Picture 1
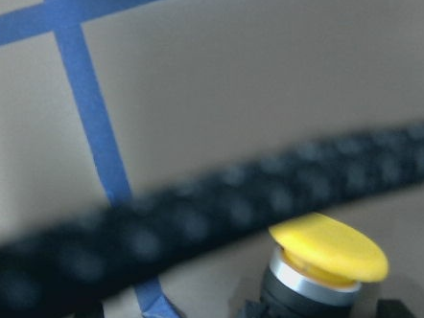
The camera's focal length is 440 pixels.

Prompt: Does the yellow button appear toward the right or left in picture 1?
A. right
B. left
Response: A

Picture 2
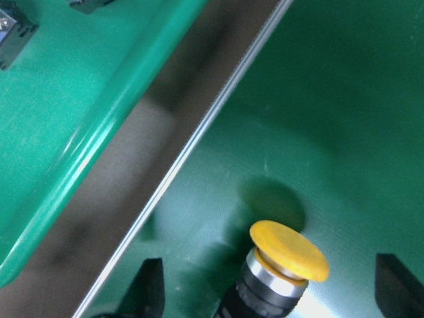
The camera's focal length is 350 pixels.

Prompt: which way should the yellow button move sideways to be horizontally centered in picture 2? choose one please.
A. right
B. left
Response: B

